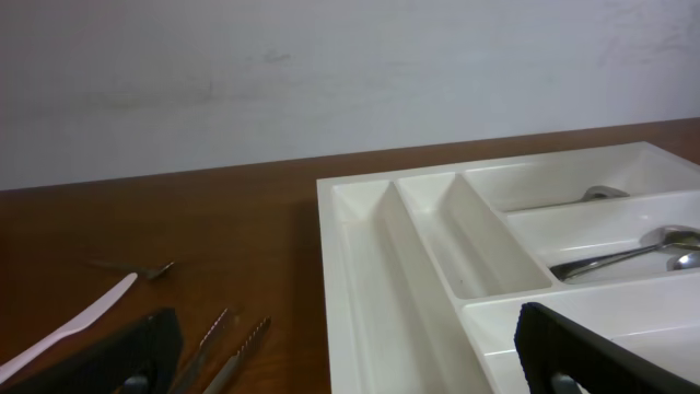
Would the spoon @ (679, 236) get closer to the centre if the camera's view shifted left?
no
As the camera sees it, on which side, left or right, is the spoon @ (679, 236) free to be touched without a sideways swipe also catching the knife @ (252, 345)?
right
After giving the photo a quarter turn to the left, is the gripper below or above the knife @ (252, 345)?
above
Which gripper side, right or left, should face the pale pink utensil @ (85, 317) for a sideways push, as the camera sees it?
left
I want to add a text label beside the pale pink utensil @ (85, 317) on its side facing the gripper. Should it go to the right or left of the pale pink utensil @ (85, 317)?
right
